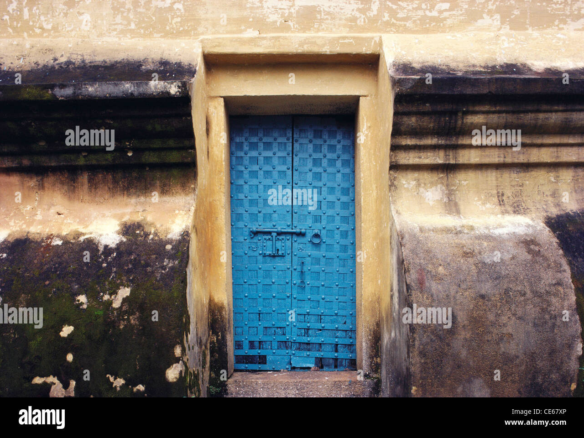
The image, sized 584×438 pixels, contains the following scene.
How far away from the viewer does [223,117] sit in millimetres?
3456

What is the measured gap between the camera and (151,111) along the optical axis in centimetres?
311

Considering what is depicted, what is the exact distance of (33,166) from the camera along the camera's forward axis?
3.27 metres

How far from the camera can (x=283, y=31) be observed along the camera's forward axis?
3.40 meters

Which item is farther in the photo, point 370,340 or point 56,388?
point 370,340

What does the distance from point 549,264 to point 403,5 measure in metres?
2.26

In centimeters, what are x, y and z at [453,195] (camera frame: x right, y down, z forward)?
(124, -18, 326)

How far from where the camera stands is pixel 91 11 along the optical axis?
341 cm

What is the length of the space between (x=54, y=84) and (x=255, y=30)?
1554mm

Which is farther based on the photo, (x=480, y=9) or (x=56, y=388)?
(x=480, y=9)

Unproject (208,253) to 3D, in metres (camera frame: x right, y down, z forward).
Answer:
(-0.66, 0.27, 3.38)

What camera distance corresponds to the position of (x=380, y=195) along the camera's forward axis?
11.1ft

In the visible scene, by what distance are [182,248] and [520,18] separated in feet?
10.4

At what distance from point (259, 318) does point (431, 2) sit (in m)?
2.94

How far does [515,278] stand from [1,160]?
3884 mm

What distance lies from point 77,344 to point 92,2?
2657 millimetres

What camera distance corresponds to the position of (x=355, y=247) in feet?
11.9

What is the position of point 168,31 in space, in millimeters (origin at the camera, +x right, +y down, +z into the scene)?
(-989, -1500, 3401)

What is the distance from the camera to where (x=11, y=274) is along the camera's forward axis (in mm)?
3016

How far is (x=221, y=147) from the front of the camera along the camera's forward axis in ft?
11.3
